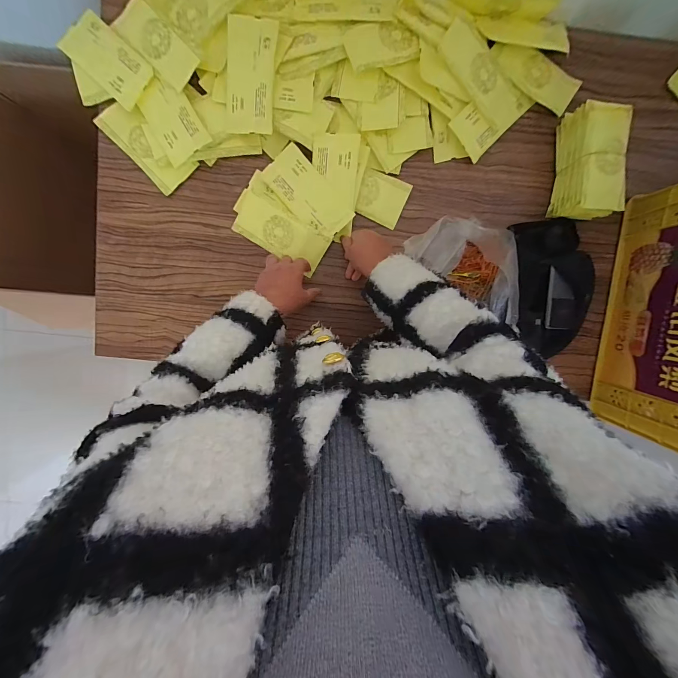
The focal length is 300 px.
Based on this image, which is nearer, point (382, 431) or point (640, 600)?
point (640, 600)

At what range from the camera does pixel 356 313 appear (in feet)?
2.037

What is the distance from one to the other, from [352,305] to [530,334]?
1.135 ft

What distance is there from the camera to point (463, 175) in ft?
1.941

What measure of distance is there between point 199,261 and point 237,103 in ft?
0.933

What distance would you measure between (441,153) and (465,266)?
22.0 cm

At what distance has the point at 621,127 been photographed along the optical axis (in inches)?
19.80

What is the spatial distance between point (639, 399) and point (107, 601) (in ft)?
2.505

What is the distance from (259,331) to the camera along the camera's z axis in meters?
0.424

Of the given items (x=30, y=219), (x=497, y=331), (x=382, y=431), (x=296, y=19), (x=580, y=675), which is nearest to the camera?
(x=580, y=675)

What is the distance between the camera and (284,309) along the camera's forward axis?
0.487 metres

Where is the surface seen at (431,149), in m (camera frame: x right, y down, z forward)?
(0.176, -0.361, 0.580)

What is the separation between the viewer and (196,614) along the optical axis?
121 mm

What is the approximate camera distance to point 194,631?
0.380 ft

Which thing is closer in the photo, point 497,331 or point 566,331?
point 497,331

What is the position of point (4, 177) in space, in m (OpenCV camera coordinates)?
(-0.956, -0.460, 0.868)

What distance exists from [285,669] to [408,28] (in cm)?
78.4

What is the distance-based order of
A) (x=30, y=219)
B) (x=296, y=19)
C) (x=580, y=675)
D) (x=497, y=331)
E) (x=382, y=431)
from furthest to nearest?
1. (x=30, y=219)
2. (x=296, y=19)
3. (x=497, y=331)
4. (x=382, y=431)
5. (x=580, y=675)

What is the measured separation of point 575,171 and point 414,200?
0.901 ft

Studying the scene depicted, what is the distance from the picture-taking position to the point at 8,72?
0.818 metres

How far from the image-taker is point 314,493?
18.7cm

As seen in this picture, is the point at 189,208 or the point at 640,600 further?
the point at 189,208

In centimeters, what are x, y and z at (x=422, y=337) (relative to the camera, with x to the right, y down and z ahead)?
(10.4, -0.2, 37.9)
